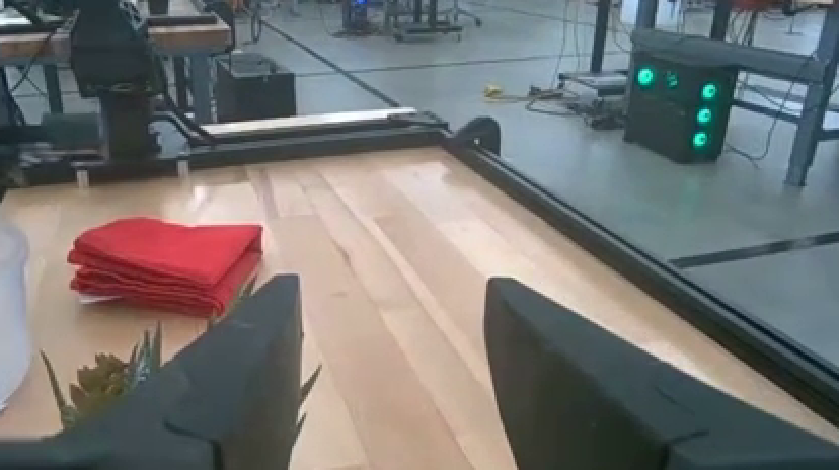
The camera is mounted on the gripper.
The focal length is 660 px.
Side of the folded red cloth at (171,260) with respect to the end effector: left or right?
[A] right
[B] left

B

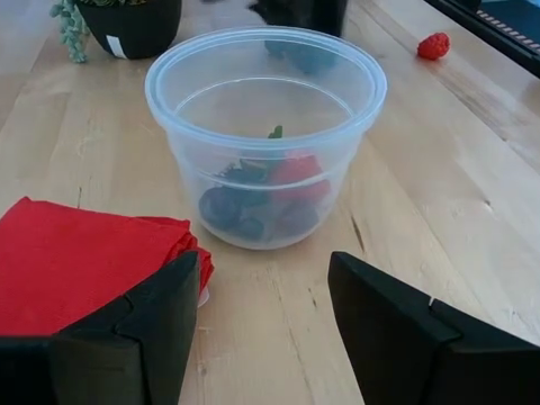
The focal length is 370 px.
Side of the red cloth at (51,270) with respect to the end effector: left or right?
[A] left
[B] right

A

